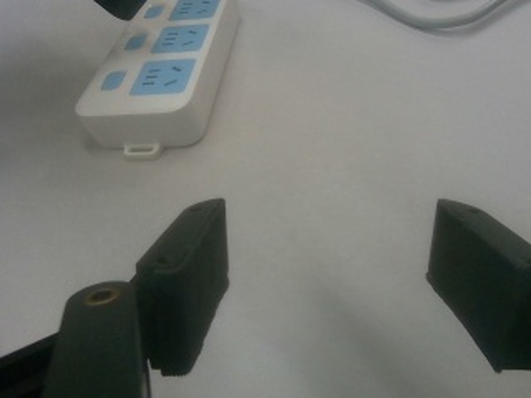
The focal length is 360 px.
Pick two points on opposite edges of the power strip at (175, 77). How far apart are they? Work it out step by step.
Real span ≈ 7.6 cm
Edges: (107, 56), (217, 90)
Apparent span = √((217 − 107)² + (90 − 56)²) = 115 px
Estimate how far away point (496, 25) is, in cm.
25.4
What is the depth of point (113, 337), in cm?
5.7
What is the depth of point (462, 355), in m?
0.136
